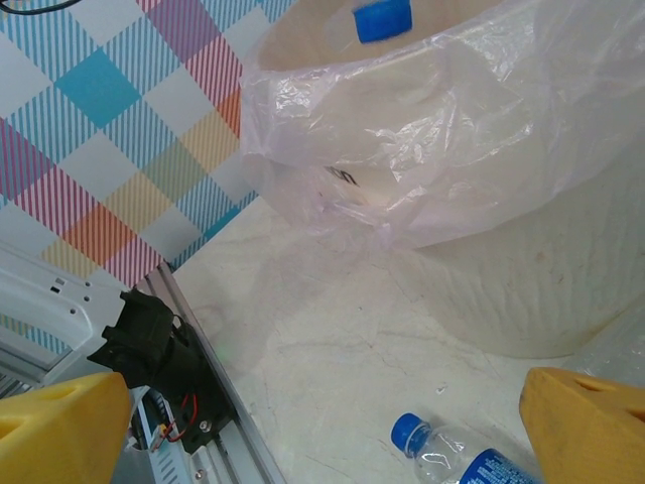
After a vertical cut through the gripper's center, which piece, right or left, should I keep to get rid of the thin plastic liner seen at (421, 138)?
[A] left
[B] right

[A] left

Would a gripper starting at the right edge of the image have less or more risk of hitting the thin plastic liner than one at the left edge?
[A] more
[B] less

[A] more

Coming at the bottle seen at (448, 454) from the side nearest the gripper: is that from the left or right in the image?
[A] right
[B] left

[B] left

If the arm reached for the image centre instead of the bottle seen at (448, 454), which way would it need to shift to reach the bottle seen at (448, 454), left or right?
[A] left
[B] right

[B] right

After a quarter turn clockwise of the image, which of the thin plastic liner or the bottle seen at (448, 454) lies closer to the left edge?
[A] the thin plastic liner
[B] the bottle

[B] the bottle

